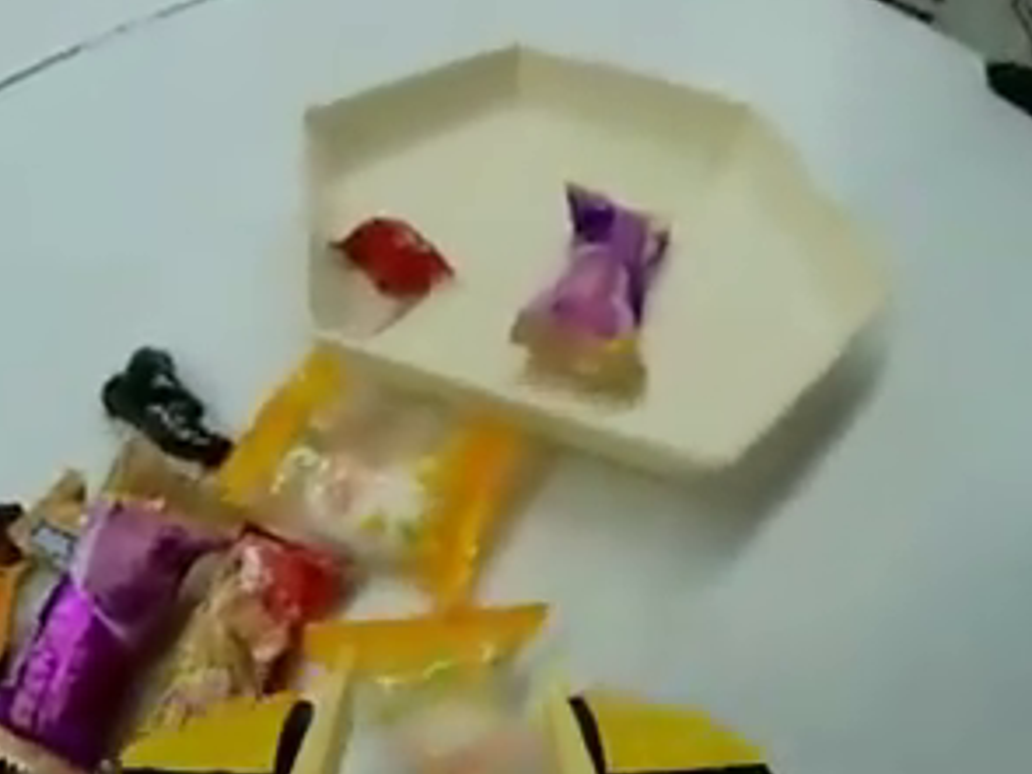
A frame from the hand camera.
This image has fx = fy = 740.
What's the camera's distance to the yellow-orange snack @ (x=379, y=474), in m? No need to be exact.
Estimated at 0.18 m.
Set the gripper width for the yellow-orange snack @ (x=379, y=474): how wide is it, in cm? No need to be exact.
Around 4 cm, I'd say.
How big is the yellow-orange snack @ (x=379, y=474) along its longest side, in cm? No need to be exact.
around 7 cm
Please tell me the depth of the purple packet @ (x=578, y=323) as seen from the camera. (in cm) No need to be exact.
22 cm or so.
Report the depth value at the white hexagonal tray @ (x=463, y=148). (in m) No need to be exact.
Close to 0.30 m.
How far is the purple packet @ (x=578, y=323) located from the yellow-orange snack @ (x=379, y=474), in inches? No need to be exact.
Roughly 3 in in a straight line.
